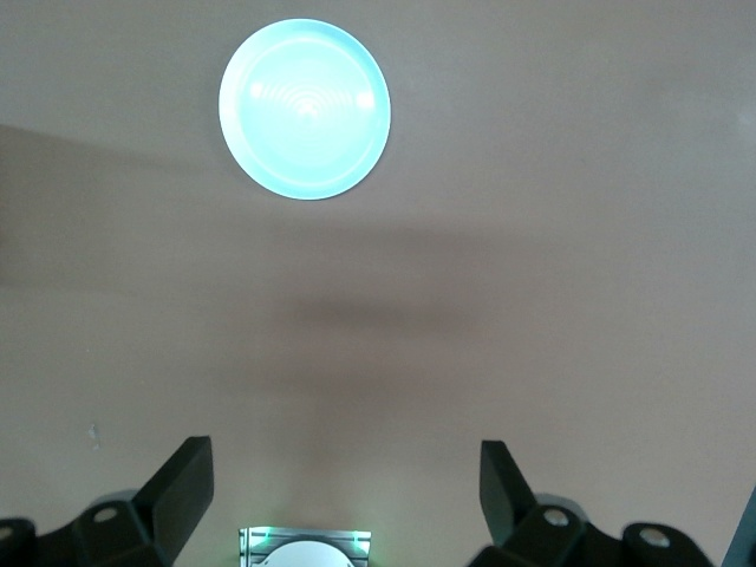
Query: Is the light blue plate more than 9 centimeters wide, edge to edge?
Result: yes
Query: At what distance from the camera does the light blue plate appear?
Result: 51 centimeters
